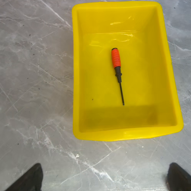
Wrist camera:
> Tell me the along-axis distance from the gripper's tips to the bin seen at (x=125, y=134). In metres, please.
0.099 metres.
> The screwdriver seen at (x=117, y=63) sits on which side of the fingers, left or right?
Right.
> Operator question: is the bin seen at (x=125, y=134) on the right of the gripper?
Yes.
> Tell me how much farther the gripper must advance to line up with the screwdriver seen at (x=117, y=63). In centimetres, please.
23.8 centimetres.
